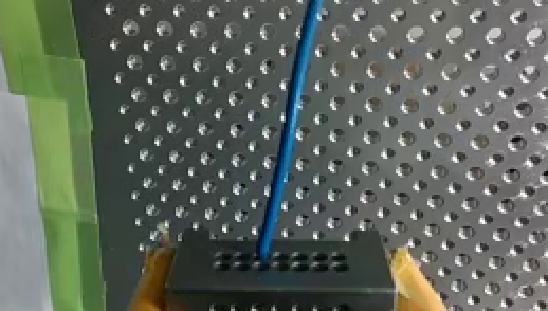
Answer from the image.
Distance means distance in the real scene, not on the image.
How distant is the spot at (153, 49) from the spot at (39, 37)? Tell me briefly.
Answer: Just about 70 millimeters.
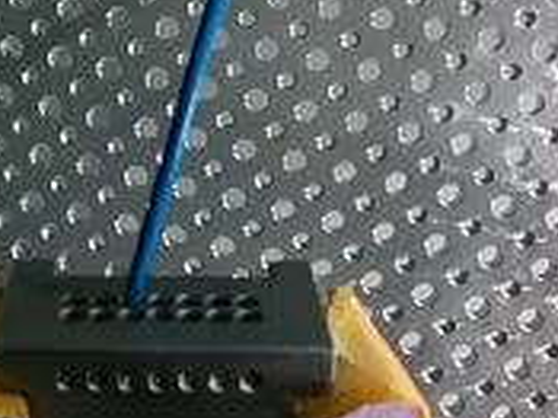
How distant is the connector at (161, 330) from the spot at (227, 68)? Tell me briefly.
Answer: Just about 265 millimeters.
